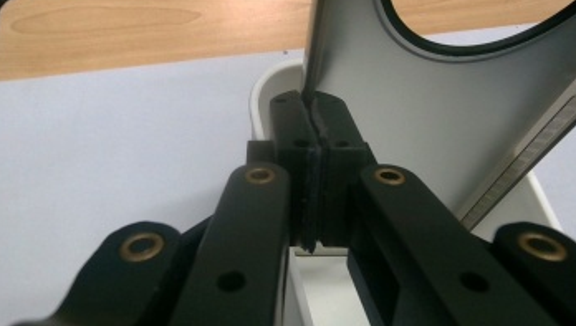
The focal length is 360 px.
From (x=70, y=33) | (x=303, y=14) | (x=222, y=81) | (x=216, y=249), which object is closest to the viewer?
(x=216, y=249)

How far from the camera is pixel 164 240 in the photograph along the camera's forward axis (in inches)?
2.54

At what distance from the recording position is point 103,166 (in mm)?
206

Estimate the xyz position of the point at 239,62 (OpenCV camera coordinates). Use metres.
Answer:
(-0.034, -0.071, 0.249)

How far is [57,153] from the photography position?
0.671ft

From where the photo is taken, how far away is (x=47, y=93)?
0.717ft

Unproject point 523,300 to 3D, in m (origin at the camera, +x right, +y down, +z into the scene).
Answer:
(0.033, 0.019, 0.051)

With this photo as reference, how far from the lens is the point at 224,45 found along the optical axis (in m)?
0.279

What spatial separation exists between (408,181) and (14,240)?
20.3cm

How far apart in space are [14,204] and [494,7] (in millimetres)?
408

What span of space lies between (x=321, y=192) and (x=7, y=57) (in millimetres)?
275

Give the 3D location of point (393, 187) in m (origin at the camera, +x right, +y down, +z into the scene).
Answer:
(0.022, 0.005, 0.076)

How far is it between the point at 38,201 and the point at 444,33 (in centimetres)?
30.4

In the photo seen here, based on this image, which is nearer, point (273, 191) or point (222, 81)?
point (273, 191)

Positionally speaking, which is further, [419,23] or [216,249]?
[419,23]

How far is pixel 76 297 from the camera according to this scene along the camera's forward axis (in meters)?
0.052

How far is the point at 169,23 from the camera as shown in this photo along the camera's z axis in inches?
11.01

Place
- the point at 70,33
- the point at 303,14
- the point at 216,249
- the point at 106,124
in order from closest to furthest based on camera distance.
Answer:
the point at 216,249
the point at 106,124
the point at 70,33
the point at 303,14

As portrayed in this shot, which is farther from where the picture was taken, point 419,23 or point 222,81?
point 419,23

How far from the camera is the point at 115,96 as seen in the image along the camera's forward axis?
224mm

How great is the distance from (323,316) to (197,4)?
0.252m

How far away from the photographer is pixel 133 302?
51mm

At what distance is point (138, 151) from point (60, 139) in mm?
46
